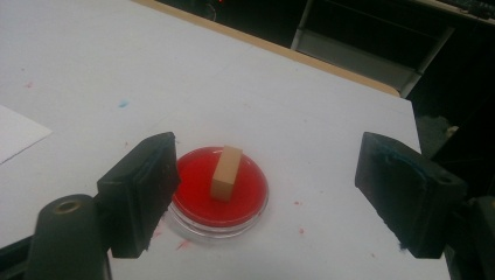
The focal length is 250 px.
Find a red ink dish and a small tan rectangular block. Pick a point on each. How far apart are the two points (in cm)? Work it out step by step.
Red ink dish: pixel (214, 218), depth ≈ 17.2 cm
Small tan rectangular block: pixel (228, 166), depth ≈ 18.1 cm
Gap across the image ≈ 3.6 cm
Depth gap = 18.1 - 17.2 = 0.9 cm
Total distance = √(gap across the image² + depth gap²) = √(3.6² + 0.9²) = 3.7 cm
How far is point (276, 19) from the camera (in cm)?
164.8
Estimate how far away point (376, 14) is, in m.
1.401
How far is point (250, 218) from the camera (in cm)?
18.0
